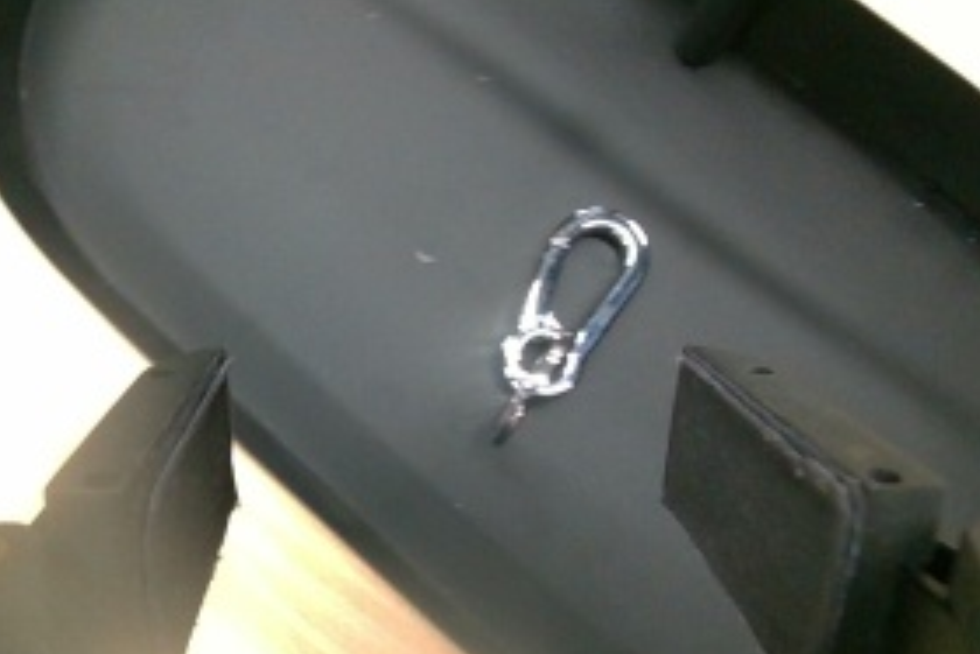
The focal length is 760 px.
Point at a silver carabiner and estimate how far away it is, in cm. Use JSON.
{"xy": [547, 351], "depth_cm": 18.3}
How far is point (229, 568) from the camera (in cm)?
18.1
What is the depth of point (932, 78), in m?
0.161
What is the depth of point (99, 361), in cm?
18.8
